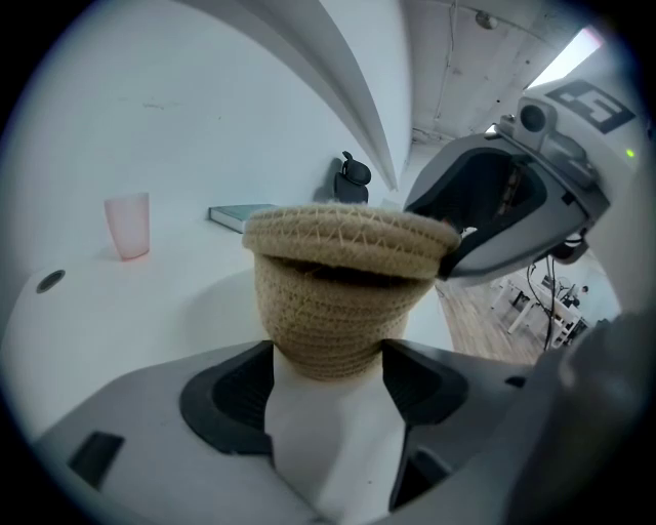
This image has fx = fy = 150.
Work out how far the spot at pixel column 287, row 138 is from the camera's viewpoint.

Maybe 497 millimeters.

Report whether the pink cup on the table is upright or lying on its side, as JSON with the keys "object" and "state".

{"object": "pink cup", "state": "upright"}

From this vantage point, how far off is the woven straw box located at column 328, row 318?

I'd say 67 millimeters.

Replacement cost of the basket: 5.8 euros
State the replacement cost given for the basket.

5.8 euros

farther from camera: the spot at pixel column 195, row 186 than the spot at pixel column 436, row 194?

Yes

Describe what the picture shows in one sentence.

A wide-angle view over a gripper's black-tipped fingers shows a woven beige basket with a lid above a white table, with a pink cup, a book and another robot gripper nearby.

